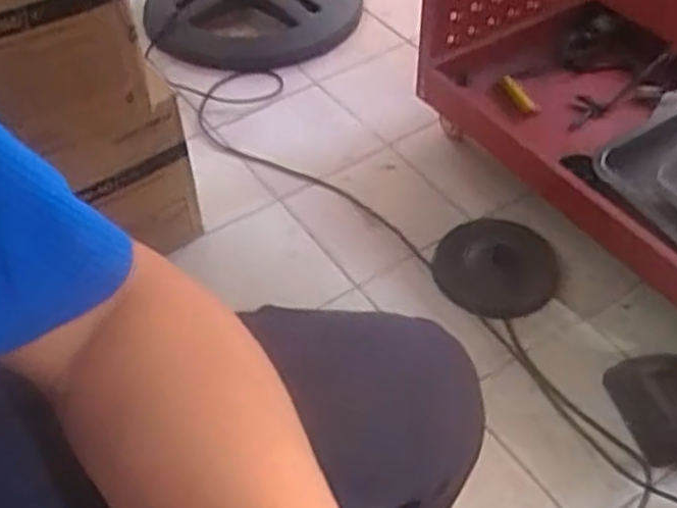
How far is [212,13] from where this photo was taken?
1.30m

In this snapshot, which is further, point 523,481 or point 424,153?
point 424,153

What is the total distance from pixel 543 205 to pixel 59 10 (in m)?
0.63

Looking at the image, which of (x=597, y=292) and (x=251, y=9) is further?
(x=251, y=9)

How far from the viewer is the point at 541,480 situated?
0.83 metres

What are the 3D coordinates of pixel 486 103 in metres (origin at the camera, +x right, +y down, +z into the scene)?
(0.202, -0.206, 1.065)

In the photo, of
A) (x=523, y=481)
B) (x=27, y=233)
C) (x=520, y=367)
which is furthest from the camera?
(x=520, y=367)

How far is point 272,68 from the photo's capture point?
4.080ft

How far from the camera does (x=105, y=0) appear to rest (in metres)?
0.73

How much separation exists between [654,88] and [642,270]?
296 millimetres

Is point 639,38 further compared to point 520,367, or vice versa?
point 639,38

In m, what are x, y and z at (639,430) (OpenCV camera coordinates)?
(0.322, 0.189, 0.842)

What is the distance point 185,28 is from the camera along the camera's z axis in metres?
1.32

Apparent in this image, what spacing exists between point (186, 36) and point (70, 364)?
109.8 centimetres

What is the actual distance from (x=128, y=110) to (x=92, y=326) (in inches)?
22.01

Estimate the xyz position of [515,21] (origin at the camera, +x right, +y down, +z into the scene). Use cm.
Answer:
(25.3, -33.3, 112.0)

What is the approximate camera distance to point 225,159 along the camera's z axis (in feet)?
3.71

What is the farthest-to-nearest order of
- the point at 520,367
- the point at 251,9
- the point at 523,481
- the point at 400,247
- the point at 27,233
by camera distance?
the point at 251,9 → the point at 400,247 → the point at 520,367 → the point at 523,481 → the point at 27,233

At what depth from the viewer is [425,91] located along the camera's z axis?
111.6 centimetres

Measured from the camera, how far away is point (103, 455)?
317 mm

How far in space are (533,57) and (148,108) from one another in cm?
59.2

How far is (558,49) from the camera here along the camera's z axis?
3.738 feet

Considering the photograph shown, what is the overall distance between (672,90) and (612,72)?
0.279ft
